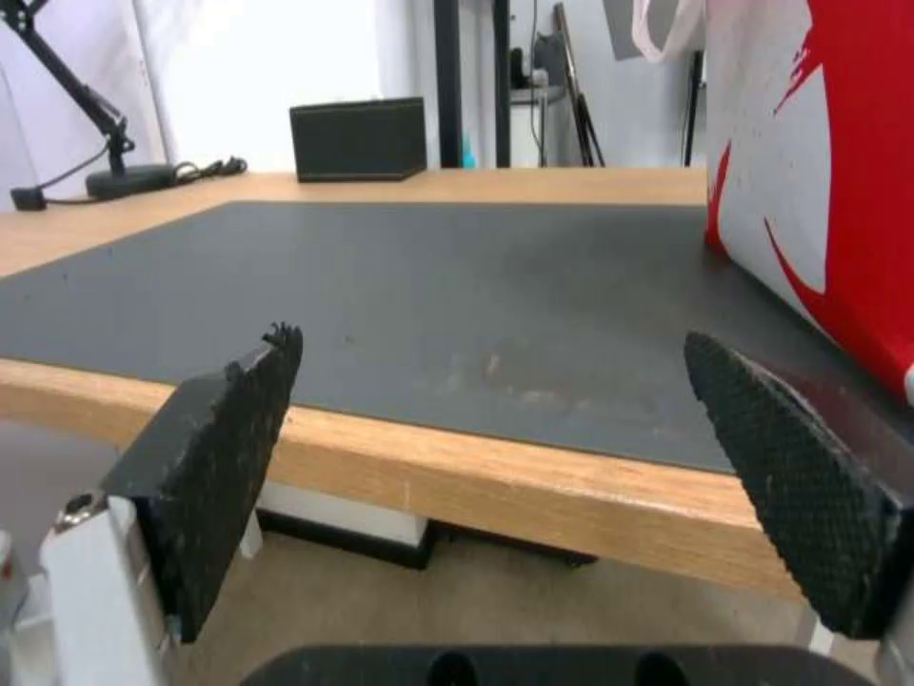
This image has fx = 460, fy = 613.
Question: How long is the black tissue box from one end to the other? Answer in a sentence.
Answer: I'd put the black tissue box at 22.4 centimetres.

